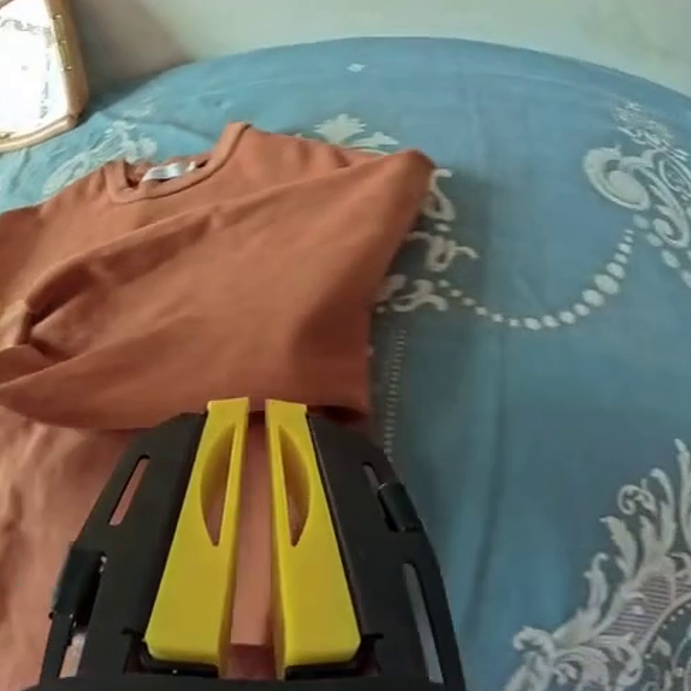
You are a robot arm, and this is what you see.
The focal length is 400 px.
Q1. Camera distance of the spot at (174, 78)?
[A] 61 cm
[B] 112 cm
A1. A

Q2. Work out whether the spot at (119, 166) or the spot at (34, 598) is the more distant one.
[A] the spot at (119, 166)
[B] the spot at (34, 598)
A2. A

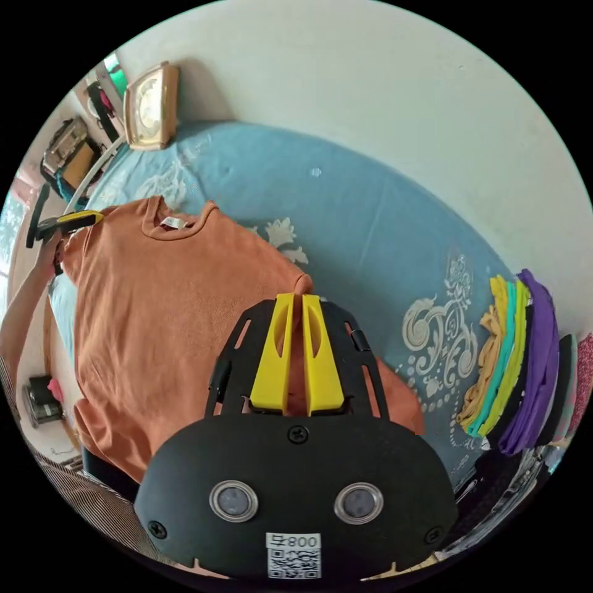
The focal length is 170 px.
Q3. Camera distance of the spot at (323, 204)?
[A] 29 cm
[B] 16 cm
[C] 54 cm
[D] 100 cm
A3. A

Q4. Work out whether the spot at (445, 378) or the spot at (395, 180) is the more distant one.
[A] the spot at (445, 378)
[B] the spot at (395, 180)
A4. B

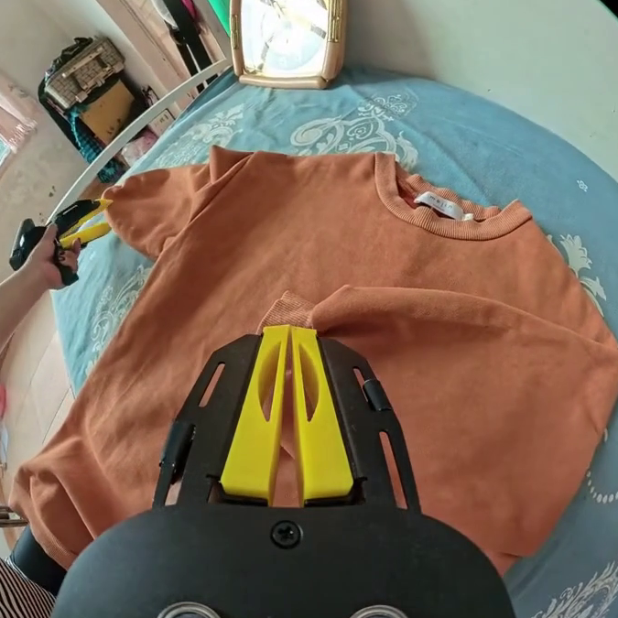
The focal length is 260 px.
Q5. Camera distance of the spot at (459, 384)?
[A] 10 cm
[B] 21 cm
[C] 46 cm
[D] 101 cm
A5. B

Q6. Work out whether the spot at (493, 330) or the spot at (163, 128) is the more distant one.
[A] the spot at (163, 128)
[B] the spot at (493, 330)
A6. A

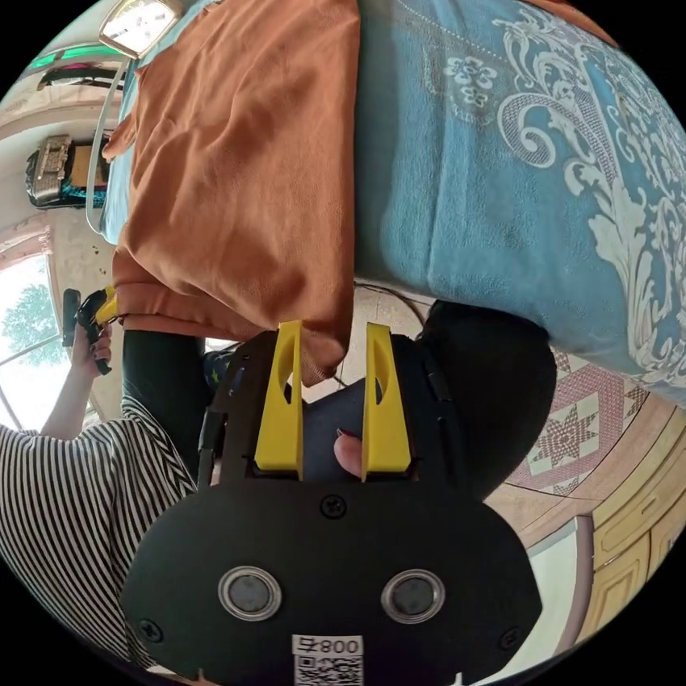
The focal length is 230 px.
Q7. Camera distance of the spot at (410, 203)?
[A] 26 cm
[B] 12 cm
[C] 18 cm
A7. B

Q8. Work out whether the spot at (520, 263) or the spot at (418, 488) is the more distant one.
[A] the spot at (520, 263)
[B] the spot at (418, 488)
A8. A

